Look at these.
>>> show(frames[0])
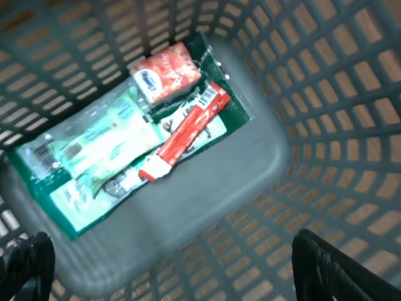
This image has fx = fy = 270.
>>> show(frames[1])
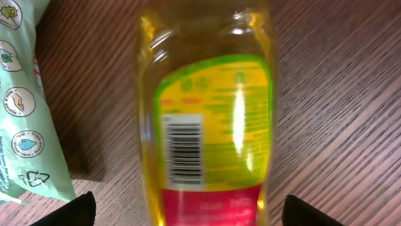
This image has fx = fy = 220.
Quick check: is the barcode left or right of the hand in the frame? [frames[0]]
Left.
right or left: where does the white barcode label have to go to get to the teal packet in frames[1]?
Left.
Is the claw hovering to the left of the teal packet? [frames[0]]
No.
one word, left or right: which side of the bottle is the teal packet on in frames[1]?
Left.
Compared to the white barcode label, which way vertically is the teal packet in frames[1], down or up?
Down.
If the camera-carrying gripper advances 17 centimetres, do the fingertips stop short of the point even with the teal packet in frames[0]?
Yes.
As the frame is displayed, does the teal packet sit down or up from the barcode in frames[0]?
Down.
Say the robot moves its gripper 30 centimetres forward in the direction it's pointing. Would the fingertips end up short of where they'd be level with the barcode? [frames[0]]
No.
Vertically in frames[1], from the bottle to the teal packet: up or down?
Down.
